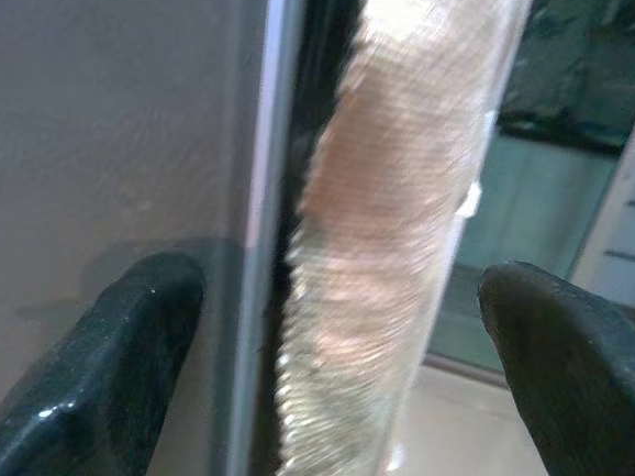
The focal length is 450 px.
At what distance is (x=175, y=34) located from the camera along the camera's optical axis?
0.282 feet

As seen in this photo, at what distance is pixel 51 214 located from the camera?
4.12 inches

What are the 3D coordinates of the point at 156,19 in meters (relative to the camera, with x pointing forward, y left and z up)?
(0.086, 0.031, 0.043)

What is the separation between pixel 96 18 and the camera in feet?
0.28

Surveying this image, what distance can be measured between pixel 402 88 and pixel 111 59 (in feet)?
0.19

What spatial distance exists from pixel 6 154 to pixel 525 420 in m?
0.12

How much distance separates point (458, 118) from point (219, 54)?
5.0 cm

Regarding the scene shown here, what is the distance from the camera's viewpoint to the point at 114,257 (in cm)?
10.5

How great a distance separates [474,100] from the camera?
3.69 inches

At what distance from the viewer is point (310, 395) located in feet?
0.34

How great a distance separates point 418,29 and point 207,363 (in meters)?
0.09

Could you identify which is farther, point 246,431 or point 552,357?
point 246,431

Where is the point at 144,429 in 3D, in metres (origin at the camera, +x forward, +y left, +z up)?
(0.075, 0.029, -0.032)

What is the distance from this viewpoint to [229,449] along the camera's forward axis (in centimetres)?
11.5

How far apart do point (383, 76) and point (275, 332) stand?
0.06 metres

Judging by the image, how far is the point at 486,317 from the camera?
101 millimetres

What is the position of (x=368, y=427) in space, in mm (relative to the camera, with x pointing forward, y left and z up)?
(115, -13, -48)

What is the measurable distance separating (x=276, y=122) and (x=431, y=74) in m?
0.03

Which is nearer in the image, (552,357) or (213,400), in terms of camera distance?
(552,357)

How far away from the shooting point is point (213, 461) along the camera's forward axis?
0.12 m
